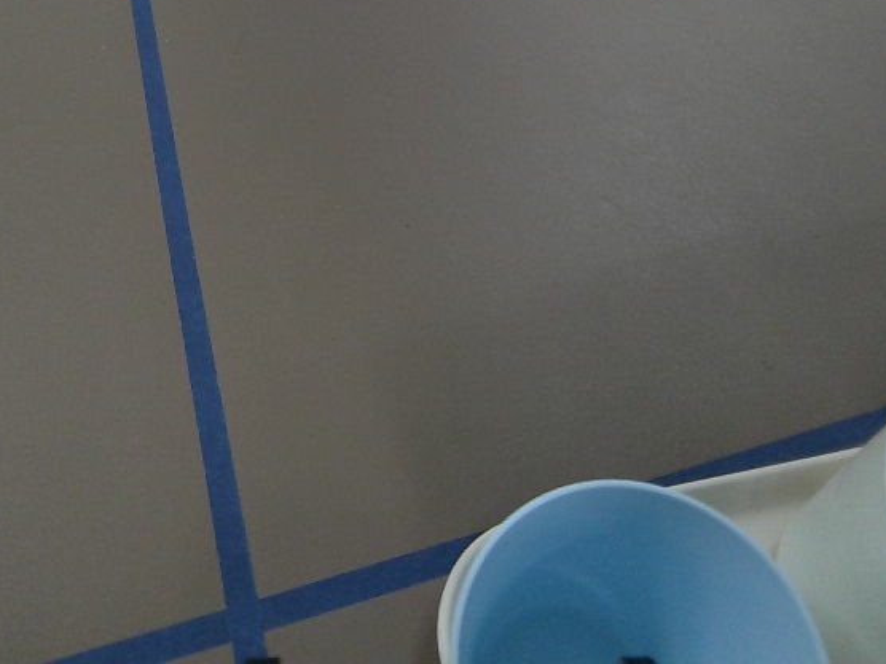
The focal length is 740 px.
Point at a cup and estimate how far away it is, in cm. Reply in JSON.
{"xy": [606, 572], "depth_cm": 20.5}
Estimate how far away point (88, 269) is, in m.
0.30
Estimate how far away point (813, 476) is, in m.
0.25
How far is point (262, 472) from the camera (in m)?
0.26
